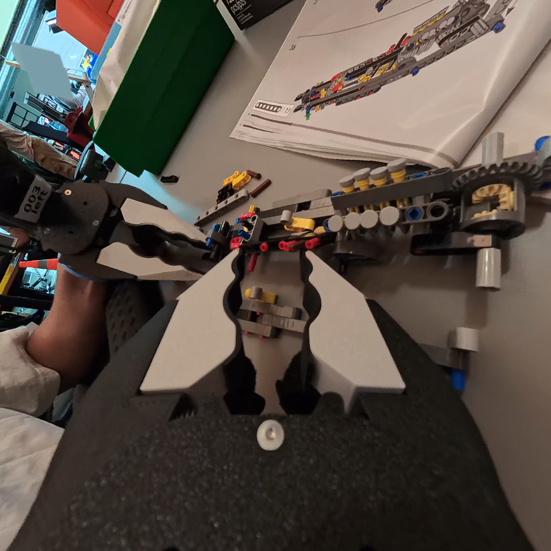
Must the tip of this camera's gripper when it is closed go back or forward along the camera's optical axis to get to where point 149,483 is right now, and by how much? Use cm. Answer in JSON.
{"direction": "back", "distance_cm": 10.9}

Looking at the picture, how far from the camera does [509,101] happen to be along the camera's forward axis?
11.6cm

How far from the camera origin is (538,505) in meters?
0.080

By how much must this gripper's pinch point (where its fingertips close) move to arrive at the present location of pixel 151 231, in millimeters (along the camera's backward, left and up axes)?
(-80, 123, 29)

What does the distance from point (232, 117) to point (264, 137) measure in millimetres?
100

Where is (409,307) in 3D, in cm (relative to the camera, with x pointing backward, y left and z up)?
(-12.1, -7.0, -1.7)

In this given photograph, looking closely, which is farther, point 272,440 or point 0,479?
point 0,479

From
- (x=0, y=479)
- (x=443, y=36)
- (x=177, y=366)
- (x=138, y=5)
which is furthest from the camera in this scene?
(x=138, y=5)

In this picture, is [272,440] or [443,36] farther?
[443,36]

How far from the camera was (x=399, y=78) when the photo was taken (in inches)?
6.02

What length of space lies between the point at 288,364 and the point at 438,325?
0.089 meters

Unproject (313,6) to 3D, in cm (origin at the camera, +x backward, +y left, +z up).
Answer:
(-26.1, -4.3, 30.5)

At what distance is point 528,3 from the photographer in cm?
10.8

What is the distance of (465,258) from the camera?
0.367ft

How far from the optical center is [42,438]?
0.840 ft

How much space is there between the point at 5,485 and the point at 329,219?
1.172ft

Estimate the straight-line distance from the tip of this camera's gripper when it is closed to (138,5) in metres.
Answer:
0.431

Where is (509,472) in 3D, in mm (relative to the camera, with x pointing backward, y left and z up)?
(-86, -87, -73)

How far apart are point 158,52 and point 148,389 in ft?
1.533

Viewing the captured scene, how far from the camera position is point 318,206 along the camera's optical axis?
149mm

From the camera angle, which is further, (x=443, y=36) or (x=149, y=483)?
(x=443, y=36)

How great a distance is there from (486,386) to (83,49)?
5.069 meters

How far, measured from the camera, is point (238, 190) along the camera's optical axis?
0.254m

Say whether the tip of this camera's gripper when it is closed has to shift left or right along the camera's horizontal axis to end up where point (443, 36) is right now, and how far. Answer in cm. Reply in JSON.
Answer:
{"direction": "right", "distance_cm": 10.1}

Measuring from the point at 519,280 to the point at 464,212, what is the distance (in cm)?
3.8

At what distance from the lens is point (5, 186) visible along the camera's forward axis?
16.4cm

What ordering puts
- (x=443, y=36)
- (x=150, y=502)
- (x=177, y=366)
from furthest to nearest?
(x=443, y=36) > (x=177, y=366) > (x=150, y=502)
